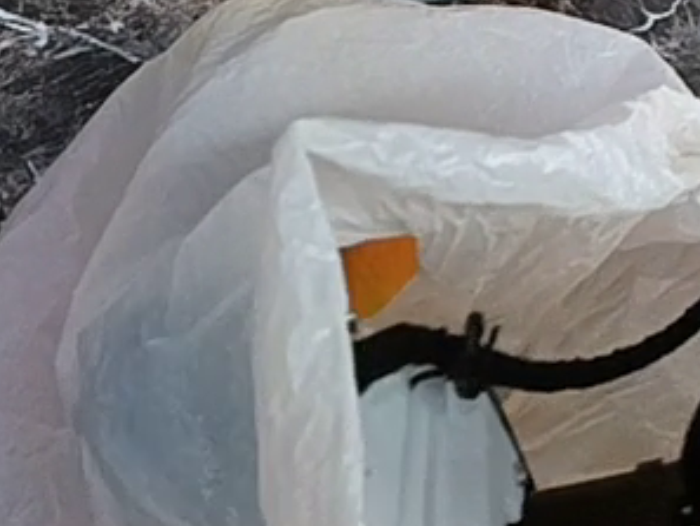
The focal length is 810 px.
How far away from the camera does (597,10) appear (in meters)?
0.578

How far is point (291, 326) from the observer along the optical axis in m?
0.097

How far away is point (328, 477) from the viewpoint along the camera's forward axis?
0.296 feet

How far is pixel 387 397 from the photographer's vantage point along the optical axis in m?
0.132

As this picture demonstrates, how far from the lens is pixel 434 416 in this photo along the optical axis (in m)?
0.137

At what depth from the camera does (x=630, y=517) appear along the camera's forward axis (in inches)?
6.03

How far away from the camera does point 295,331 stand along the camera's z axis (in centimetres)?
9.7

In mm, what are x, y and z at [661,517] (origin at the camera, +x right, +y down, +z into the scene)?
(63, 52, 151)

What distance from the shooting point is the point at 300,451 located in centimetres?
9.2

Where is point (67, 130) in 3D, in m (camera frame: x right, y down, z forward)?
(-0.133, -0.061, 0.360)

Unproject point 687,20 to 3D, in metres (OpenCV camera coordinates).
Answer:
(0.289, -0.203, 0.627)

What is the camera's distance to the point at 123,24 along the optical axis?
0.404 meters
